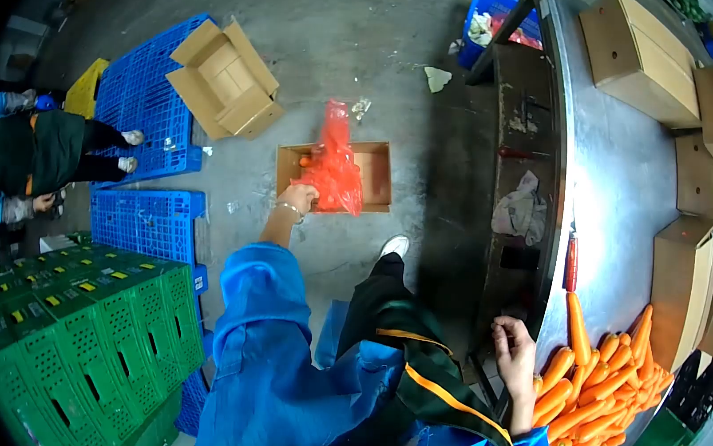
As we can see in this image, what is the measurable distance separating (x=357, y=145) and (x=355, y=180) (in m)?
0.446

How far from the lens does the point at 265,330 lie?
246 millimetres

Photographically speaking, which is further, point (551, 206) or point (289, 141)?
point (289, 141)

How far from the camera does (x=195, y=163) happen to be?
1.361 m

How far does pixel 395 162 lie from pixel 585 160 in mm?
941

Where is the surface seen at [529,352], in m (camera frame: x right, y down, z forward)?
(0.245, 0.187, 0.300)

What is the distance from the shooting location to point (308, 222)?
53.77 inches

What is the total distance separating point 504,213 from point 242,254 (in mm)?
738

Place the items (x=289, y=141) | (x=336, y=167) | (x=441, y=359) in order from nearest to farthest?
1. (x=441, y=359)
2. (x=336, y=167)
3. (x=289, y=141)

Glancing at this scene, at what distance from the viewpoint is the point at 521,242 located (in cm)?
78.4

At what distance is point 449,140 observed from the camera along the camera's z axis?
1250 millimetres

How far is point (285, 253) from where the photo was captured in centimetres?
38.5

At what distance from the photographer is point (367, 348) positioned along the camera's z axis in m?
0.279

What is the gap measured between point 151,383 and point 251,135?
1.352 m

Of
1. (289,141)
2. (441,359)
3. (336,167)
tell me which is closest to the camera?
(441,359)

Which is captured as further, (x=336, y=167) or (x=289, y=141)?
(x=289, y=141)

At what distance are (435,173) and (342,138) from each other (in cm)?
67.1

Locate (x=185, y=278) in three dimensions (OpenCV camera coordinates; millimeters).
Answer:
(-947, 303, 1273)

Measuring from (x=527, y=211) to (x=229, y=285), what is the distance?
0.810 meters

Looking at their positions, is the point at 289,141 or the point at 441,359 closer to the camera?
the point at 441,359

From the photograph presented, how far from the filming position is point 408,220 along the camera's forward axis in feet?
4.343

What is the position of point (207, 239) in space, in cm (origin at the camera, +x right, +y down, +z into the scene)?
(-89.3, 9.8, 146.2)

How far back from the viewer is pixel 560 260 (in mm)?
438
